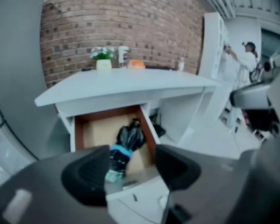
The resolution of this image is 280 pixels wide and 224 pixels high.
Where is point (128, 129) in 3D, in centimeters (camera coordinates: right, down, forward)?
(-4.6, 7.1, 31.8)

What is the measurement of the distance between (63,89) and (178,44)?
1.241 m

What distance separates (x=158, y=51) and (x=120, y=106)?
2.797 feet

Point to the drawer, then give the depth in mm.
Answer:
(93,134), 326 mm

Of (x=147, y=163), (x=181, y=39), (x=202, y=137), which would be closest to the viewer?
(x=147, y=163)

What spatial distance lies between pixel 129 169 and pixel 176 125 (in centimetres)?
73.0

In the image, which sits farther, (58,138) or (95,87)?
(58,138)

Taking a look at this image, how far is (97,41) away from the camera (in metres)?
0.459

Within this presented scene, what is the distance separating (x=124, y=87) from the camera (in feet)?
0.610

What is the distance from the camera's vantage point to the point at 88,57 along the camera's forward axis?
1.640ft

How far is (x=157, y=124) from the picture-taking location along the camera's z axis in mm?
1102

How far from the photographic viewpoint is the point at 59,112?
0.576 ft

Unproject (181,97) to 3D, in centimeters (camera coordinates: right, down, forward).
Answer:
(39.4, -13.2, 72.6)

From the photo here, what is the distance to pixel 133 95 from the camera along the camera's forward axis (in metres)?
0.261

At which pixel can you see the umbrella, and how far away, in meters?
(128, 139), 0.302 meters

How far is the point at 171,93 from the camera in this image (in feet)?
1.175

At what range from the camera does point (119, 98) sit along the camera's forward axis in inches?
9.59

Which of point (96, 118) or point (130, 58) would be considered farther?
point (130, 58)

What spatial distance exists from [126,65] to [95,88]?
22.37 inches
